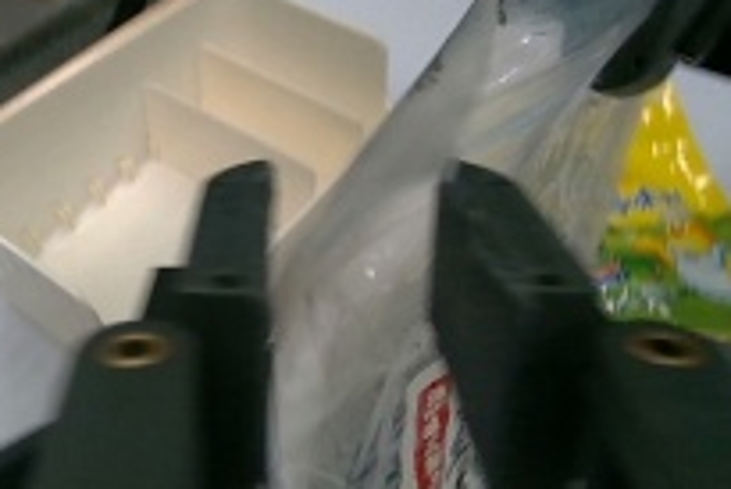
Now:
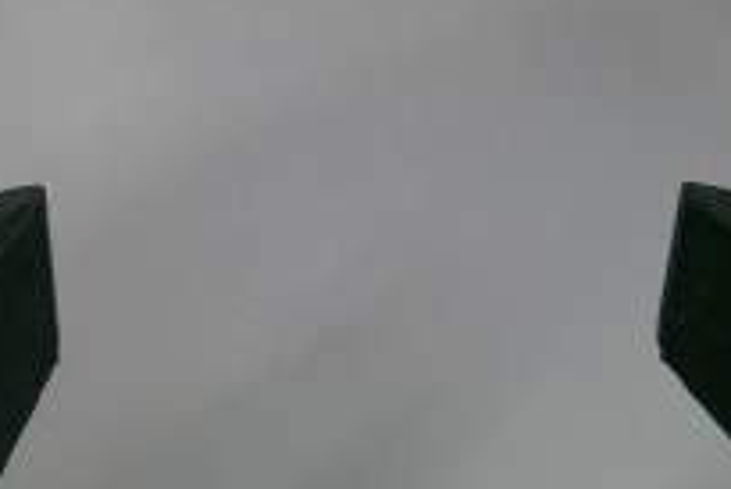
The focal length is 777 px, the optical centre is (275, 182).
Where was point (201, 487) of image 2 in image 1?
out of view
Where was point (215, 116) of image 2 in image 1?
out of view
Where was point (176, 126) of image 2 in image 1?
out of view
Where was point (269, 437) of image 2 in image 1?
out of view
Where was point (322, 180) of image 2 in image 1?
out of view
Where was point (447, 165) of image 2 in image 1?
out of view
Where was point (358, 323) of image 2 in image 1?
out of view
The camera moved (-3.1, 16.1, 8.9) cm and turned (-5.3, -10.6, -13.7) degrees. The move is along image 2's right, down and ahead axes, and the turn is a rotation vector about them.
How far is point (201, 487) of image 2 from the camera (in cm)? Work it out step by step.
Same point in image 1: out of view, so can't triangulate
Estimated depth ≈ 17.0 cm
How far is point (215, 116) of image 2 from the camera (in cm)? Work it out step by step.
Same point in image 1: out of view, so can't triangulate
Estimated depth ≈ 24.4 cm
